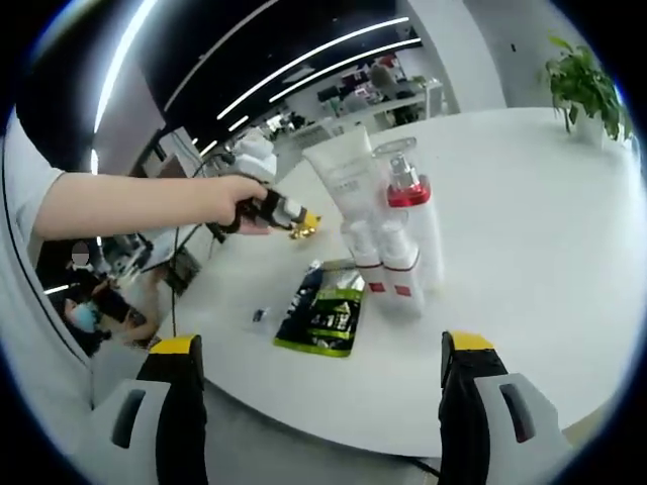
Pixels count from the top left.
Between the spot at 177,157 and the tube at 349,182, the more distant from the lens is the spot at 177,157.
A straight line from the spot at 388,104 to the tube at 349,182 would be 278 cm long.
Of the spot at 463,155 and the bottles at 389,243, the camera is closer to the bottles at 389,243.
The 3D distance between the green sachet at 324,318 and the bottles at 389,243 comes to 15 cm.
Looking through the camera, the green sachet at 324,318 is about 26 cm away.
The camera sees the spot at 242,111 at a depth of 398 cm.
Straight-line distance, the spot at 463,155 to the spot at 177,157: 85 cm.
